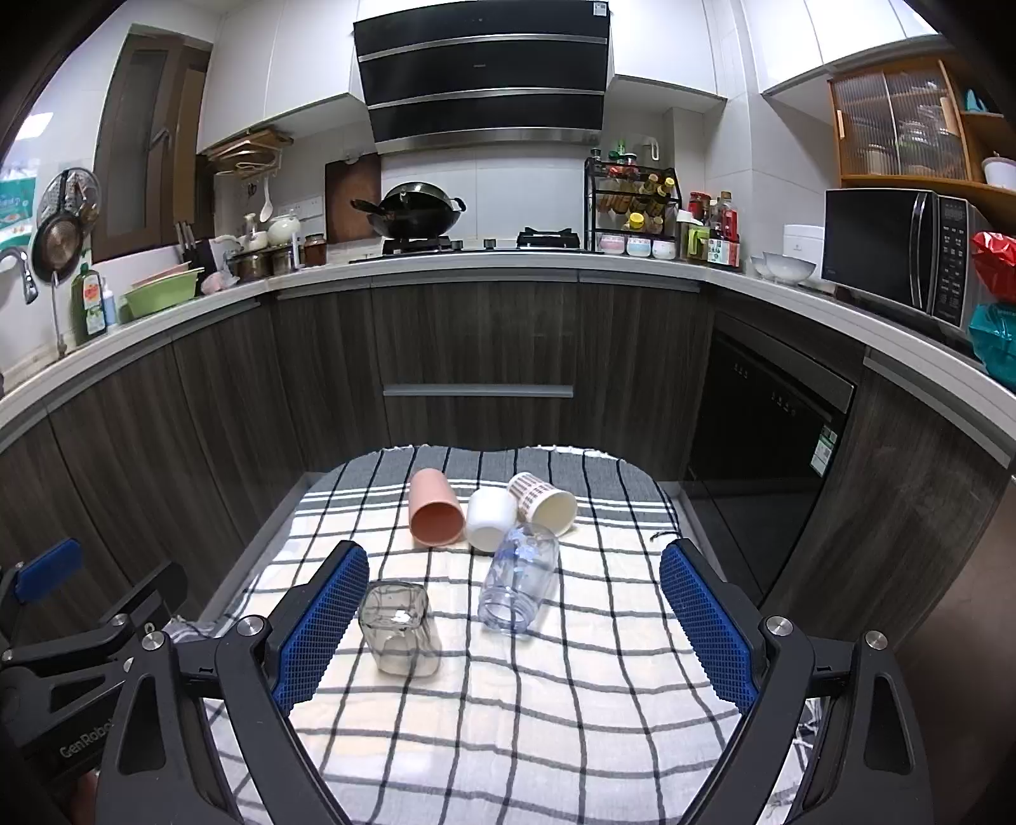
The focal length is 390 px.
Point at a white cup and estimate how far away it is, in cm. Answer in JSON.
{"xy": [492, 508], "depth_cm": 49.5}
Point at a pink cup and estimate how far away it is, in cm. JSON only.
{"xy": [435, 514], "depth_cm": 53.6}
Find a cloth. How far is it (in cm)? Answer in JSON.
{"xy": [594, 717], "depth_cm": 29.4}
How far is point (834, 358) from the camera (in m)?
0.501
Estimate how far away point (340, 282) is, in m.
1.039
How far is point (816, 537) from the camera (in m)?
0.541
